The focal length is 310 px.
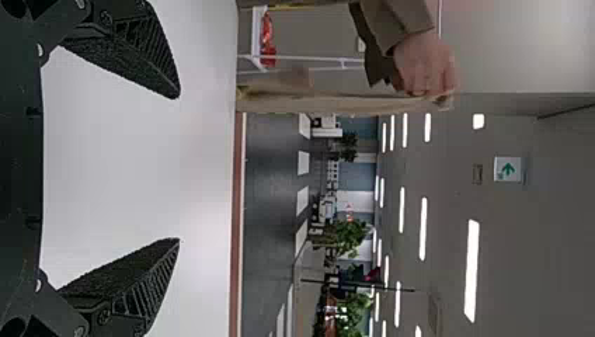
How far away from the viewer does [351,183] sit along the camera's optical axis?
11909 millimetres

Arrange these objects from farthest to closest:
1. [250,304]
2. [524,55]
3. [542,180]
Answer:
[250,304] > [542,180] > [524,55]

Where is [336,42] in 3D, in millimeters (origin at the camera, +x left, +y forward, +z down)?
(-263, 2072, -850)

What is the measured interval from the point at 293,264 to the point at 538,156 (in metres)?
5.00

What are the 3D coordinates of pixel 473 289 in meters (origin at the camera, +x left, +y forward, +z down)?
(-2.159, 3.696, 1.507)

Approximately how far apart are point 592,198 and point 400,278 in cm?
692.0

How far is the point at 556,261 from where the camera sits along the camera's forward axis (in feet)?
7.62

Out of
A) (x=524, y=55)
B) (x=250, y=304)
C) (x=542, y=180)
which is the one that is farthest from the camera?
(x=250, y=304)

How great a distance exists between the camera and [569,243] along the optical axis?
7.230ft

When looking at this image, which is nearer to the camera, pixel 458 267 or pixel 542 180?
pixel 542 180

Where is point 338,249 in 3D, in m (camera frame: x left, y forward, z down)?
(-1.228, 9.046, 2.441)

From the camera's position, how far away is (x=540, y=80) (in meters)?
1.86

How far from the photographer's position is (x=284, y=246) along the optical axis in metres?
5.52

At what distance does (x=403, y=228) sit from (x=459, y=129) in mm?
4336

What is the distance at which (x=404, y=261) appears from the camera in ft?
25.71

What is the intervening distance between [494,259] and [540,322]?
847mm

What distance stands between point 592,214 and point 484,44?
134.8cm

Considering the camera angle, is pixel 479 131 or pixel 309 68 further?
pixel 479 131

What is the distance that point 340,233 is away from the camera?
29.862 feet

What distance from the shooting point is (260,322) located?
13.254ft

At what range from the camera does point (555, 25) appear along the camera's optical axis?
1.85m

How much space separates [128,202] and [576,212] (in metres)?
2.85

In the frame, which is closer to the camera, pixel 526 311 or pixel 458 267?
pixel 526 311
